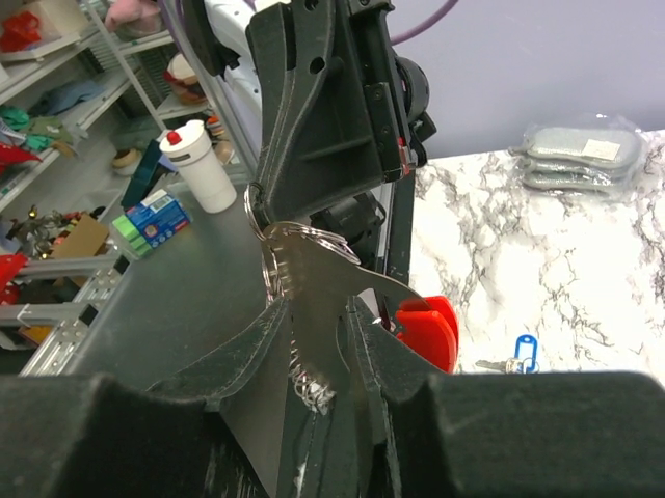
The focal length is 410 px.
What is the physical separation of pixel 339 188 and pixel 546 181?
525 mm

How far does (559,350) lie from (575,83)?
455 mm

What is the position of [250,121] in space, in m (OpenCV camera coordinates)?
(-0.167, -0.256, 0.805)

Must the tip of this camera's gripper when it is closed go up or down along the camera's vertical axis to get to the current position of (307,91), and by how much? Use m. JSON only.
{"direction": "up", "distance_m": 0.092}

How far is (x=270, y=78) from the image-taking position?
0.200 metres

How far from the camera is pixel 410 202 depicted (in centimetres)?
70.0

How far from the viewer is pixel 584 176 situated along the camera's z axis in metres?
0.580

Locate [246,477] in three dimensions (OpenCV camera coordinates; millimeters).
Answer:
(-17, 43, 76)

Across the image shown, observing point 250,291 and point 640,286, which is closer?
point 640,286

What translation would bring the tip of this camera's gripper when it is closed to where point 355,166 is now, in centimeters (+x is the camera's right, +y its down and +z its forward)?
(1.7, -6.4, 6.4)

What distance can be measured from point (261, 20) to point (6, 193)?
2.060 meters

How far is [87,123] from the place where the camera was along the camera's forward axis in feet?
7.118

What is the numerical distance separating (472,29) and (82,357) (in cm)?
80.9

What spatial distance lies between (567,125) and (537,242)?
218mm

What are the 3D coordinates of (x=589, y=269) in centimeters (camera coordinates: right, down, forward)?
(32.4, 2.3, 51.5)

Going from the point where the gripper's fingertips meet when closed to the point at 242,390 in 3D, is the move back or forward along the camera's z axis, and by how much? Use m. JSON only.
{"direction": "back", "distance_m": 0.076}

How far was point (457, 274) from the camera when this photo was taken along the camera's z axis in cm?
56.7

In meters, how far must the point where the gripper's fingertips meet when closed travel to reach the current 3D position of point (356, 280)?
0.018

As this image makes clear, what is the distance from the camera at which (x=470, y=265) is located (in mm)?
573

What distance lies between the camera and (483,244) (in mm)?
591

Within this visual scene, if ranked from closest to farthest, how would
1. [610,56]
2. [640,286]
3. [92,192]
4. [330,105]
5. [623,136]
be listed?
1. [330,105]
2. [640,286]
3. [623,136]
4. [610,56]
5. [92,192]

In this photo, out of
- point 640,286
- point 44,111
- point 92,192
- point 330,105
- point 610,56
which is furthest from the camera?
point 92,192

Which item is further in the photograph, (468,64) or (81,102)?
(81,102)

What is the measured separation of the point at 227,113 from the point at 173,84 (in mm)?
1802

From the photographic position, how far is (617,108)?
67.4 cm

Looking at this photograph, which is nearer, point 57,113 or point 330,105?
point 330,105

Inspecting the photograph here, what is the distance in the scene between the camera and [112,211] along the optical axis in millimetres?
2245
